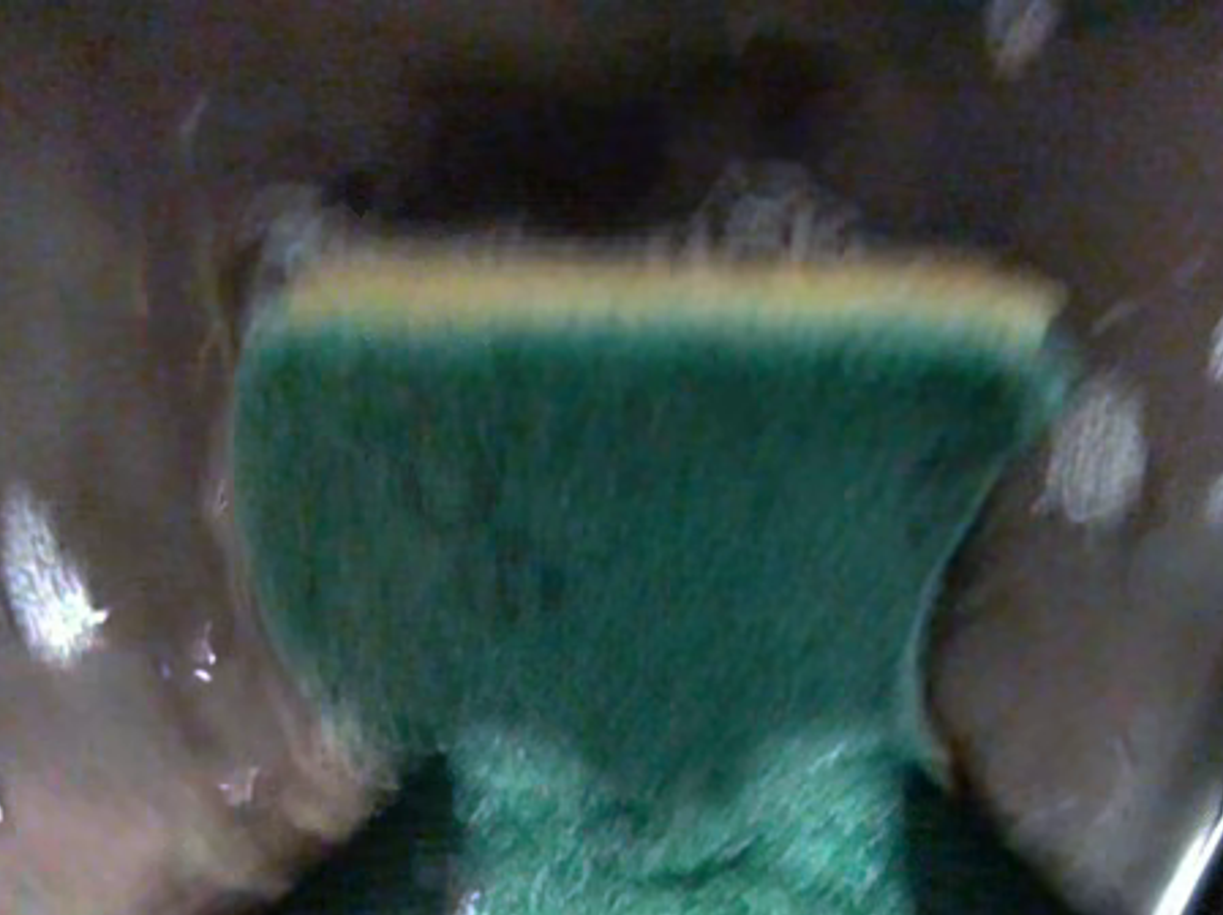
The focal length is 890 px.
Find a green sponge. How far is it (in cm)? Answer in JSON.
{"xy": [619, 472], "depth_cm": 8.8}
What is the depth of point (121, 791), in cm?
10.0
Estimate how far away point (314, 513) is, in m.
0.09
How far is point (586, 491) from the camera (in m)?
0.09
